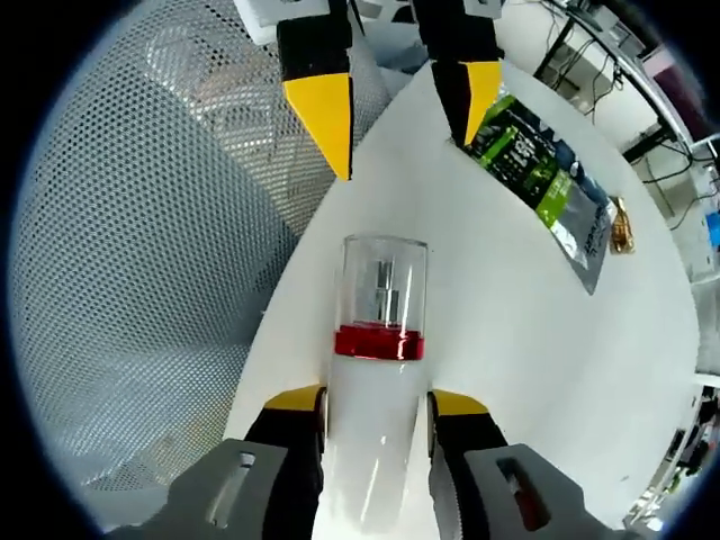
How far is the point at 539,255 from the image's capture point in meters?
0.13

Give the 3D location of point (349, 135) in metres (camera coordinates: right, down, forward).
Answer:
(-0.009, -0.052, 0.072)

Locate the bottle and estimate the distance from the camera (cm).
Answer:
(376, 395), 8.7 cm

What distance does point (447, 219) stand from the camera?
0.13 m

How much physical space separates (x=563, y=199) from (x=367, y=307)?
0.573 ft

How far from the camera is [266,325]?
0.12 m

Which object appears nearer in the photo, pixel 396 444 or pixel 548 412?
pixel 396 444

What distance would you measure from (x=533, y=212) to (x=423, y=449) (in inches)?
6.82

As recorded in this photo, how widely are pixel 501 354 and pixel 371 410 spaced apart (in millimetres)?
87

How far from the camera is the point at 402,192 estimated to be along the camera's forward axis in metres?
0.13

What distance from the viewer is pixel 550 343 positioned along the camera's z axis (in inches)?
4.97

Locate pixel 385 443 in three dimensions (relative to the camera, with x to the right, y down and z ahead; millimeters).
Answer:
(4, 67, 82)

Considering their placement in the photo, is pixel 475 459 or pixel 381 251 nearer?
pixel 475 459

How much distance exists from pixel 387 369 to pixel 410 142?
0.14m

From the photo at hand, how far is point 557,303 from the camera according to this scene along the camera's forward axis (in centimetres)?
13.0

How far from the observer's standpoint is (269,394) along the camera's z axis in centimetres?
11.9

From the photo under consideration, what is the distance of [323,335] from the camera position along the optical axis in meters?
0.12
